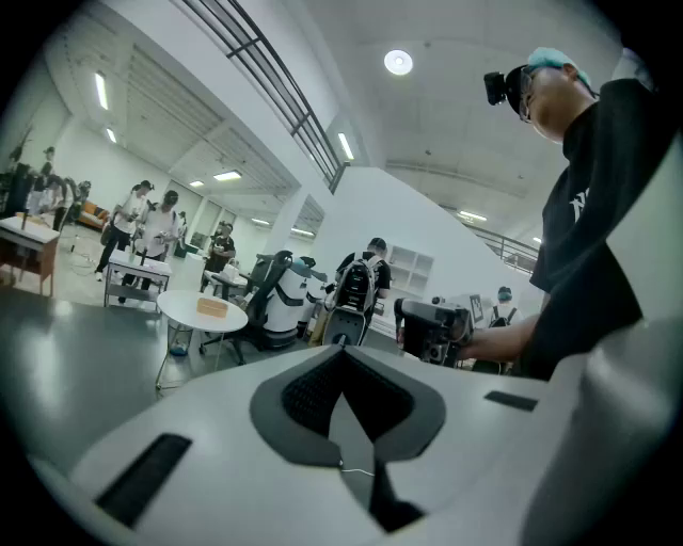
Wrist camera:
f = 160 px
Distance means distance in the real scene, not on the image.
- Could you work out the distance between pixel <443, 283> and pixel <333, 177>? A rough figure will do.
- My estimate is 3.2 m.
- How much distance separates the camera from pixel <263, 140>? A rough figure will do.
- That's 1.6 m.
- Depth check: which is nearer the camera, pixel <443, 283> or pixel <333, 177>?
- Pixel <443, 283> is closest.
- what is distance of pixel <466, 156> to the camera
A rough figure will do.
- Looks like 3.6 m.
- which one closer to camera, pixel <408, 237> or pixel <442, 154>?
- The closer one is pixel <408, 237>.
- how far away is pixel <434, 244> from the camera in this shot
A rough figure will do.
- Its depth is about 2.5 m.
